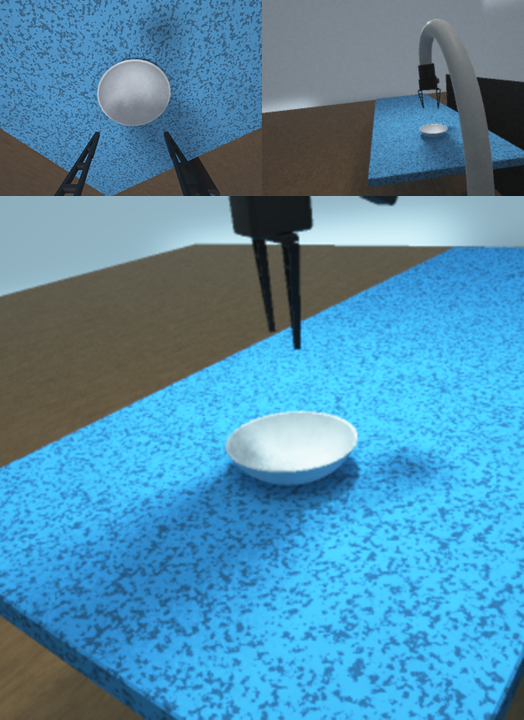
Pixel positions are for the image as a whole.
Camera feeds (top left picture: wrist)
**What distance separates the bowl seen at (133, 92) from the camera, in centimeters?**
25.0

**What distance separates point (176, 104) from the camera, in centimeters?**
27.0

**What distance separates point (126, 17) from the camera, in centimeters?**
19.7

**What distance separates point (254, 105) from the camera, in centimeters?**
27.8

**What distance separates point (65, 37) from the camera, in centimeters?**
20.7

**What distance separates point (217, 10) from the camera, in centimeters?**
19.7

